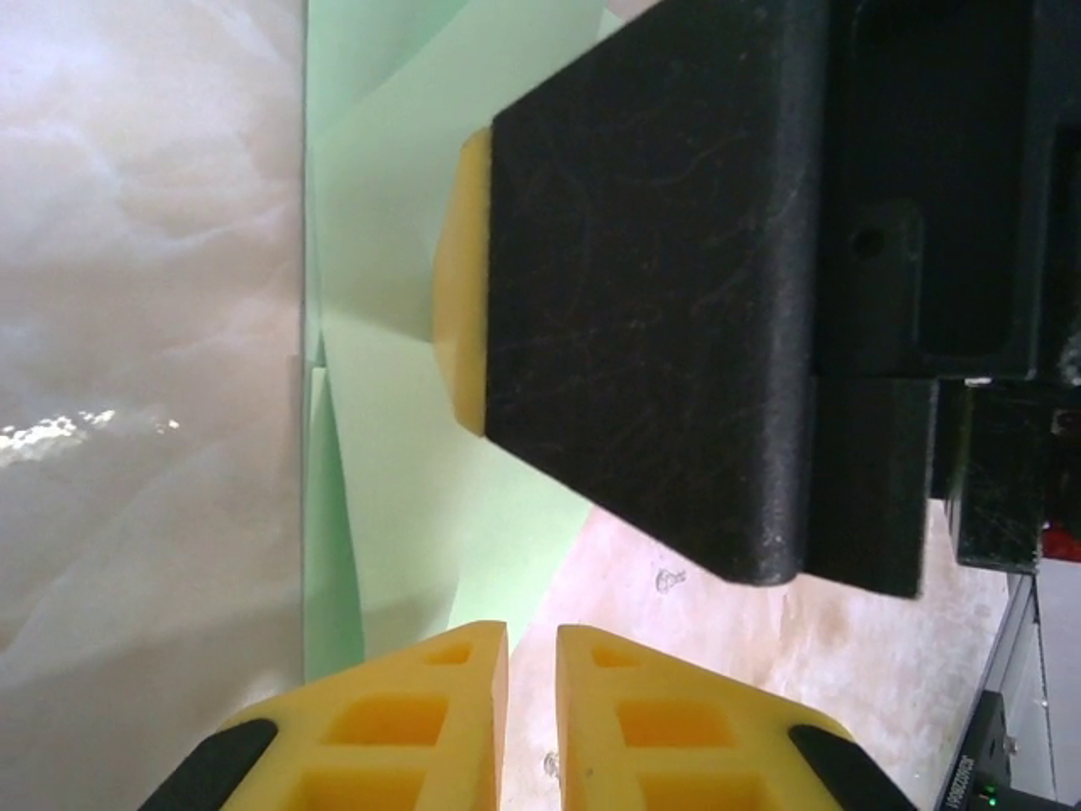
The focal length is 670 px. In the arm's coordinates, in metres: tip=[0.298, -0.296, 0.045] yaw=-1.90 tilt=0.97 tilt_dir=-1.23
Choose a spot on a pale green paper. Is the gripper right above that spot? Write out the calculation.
Pale green paper: pixel (463, 533)
Going straight down, the gripper lands at: (400, 619)
Error right in the picture: about 0.013 m
Error up in the picture: about 0.014 m
Picture right, in the arm's axes = (cos(yaw), sin(yaw)) = (cos(-1.90), sin(-1.90)) = (-0.323, -0.946)
Picture up, in the arm's axes = (-sin(yaw), cos(yaw)) = (0.946, -0.323)
Move = error right * picture right + error up * picture up = 0.013 * (-0.323, -0.946) + 0.014 * (0.946, -0.323) = (0.009, -0.017) m
Target = tip + move = (0.298, -0.296) + (0.009, -0.017) = (0.307, -0.313) m
Distance to move = sqrt(0.009^2 + (-0.017)^2) = 0.019 m
Lined up (within 0.02 m)? 0.019 < 0.02, so yes
